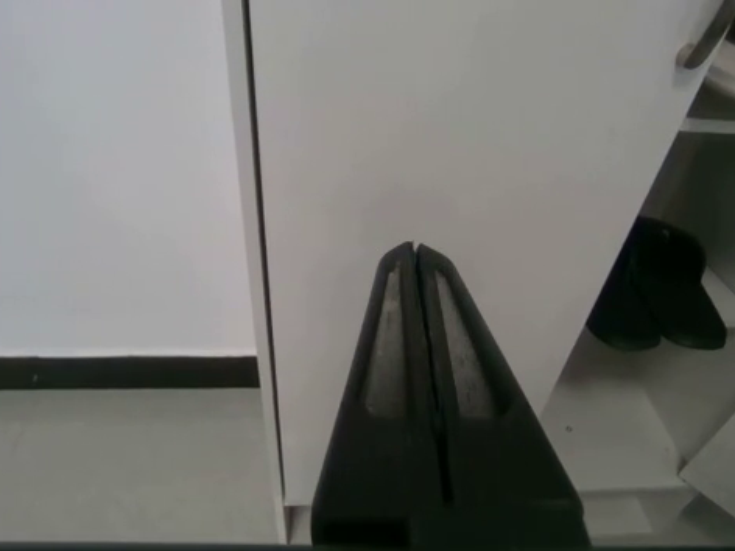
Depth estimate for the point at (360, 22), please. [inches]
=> ~4.0 in
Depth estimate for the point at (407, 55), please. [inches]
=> ~4.1 in
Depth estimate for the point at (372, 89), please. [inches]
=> ~4.2 in
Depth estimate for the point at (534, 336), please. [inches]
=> ~6.6 in
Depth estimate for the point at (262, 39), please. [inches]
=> ~3.9 in
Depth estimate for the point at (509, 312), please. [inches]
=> ~6.2 in
